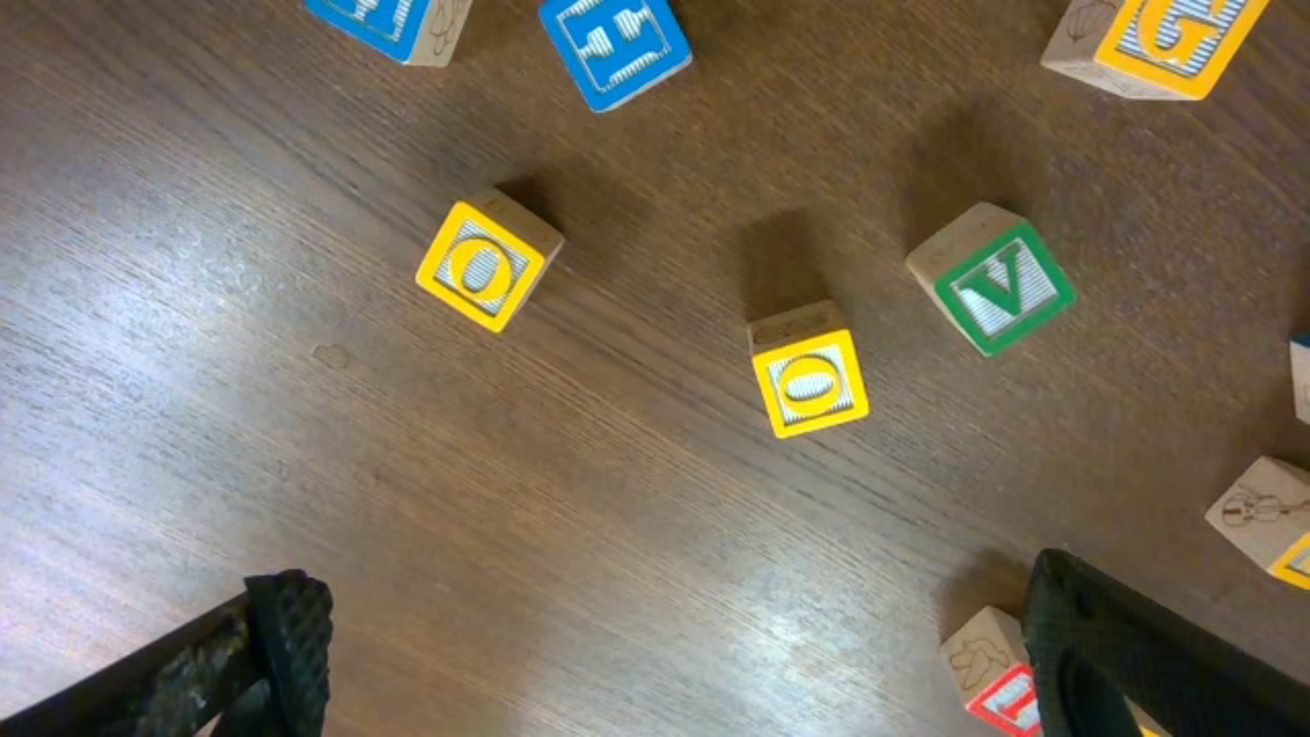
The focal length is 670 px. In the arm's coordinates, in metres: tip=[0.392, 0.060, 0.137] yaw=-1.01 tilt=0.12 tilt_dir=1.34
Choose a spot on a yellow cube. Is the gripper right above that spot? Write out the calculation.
Yellow cube: pixel (803, 347)
Spot straight below the gripper: (687, 315)
Offset right in the image ≈ 0.036 m
Offset up in the image ≈ 0.000 m
Image right, in the arm's axes = (cos(yaw), sin(yaw)) = (cos(-1.01), sin(-1.01)) = (0.532, -0.847)
Image up, in the arm's axes = (-sin(yaw), cos(yaw)) = (0.847, 0.532)
Move = offset right · image right + offset up · image up = 0.036 · (0.532, -0.847) + 0.000 · (0.847, 0.532) = (0.019, -0.030) m
New position = tip + move = (0.392, 0.060) + (0.019, -0.030) = (0.411, 0.030) m
Length of the move = √(0.019² + (-0.030)²) = 0.036 m
Lined up (within 0.02 m)? 0.036 ≥ 0.02, so no
